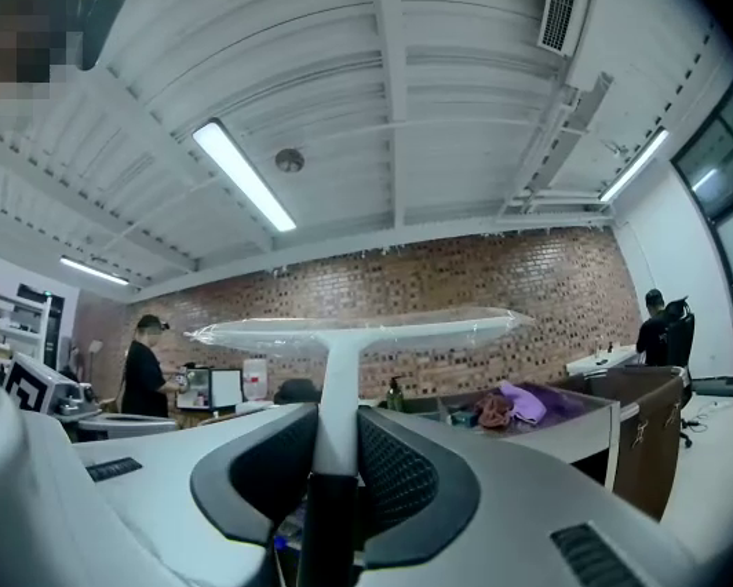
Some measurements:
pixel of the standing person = (149,367)
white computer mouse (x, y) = Can't see any white computer mouse
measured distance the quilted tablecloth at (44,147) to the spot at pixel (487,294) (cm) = Quilted tablecloth not visible
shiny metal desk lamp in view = False
